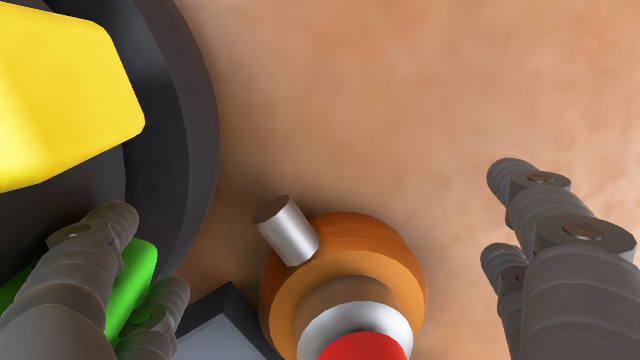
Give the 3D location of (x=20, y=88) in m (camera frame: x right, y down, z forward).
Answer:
(-0.059, -0.018, 0.066)

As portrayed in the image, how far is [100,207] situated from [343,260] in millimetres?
133

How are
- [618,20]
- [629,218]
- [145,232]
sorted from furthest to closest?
[629,218]
[618,20]
[145,232]

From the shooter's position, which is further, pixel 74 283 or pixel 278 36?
pixel 278 36

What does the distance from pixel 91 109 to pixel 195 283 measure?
18.8 cm

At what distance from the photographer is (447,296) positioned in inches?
10.81

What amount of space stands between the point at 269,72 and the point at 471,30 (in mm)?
128

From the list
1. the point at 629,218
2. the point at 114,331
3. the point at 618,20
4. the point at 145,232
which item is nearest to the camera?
the point at 114,331

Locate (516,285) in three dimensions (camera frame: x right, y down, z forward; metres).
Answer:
(0.066, 0.036, 0.113)

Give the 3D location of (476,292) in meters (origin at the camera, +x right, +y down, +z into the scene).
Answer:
(0.129, 0.093, 0.276)

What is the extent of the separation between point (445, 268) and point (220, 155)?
0.191 meters

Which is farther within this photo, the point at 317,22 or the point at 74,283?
the point at 317,22

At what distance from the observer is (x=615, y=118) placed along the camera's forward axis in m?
0.237

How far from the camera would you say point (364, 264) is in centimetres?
20.9

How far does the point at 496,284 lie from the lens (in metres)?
0.124

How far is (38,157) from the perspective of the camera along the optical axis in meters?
0.068

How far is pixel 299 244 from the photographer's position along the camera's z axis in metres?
0.198

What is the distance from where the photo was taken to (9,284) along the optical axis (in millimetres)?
93

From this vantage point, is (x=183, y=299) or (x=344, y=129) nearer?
(x=183, y=299)

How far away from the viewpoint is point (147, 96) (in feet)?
0.523

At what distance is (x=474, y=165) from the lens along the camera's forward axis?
0.238m

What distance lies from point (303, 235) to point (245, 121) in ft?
0.263

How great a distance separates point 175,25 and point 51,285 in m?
0.135
